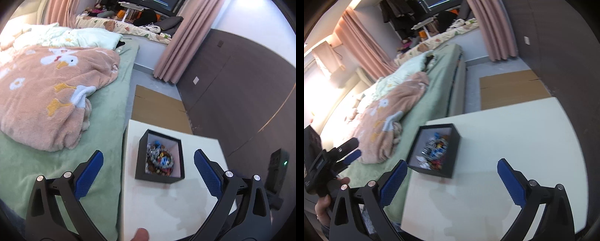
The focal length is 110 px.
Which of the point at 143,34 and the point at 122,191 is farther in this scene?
the point at 143,34

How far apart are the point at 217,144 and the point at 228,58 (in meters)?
0.990

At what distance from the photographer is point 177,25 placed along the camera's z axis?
4.406 ft

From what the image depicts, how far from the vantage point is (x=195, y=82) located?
138.1 centimetres

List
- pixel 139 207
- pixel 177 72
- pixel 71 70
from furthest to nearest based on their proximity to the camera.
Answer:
pixel 177 72 → pixel 71 70 → pixel 139 207

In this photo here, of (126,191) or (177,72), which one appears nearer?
(126,191)

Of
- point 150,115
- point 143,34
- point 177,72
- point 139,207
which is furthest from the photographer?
point 177,72

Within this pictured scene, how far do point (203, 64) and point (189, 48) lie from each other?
0.349m

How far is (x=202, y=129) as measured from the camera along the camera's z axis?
1086mm

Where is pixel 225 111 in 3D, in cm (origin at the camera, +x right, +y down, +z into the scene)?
(69.5, -7.1, 83.9)

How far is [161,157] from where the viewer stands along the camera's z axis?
28.2 cm

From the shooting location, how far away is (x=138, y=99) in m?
1.213

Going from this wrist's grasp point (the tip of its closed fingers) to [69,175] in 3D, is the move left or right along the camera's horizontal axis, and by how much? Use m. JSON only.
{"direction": "left", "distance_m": 0.057}

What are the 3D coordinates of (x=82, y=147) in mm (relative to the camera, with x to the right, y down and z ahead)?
(-162, 72, 243)

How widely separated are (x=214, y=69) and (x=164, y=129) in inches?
44.60

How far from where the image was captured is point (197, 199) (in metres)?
0.259

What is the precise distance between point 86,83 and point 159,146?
0.298 metres

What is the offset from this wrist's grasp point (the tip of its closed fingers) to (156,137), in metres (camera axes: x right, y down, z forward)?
(0.023, 0.017, 0.178)

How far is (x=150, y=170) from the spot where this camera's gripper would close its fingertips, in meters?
0.165

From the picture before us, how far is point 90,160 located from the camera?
8.6 cm

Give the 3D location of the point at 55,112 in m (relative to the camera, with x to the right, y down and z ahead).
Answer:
(-0.206, -0.015, 0.192)

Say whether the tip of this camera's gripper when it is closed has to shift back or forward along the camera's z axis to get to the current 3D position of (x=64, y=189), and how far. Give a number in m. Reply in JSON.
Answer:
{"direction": "back", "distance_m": 0.083}

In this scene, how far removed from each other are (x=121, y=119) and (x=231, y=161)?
849mm

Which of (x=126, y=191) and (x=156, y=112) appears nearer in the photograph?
(x=126, y=191)

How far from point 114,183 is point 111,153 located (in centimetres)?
7.7

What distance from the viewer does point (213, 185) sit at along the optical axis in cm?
6.6

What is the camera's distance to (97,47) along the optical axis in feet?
1.749
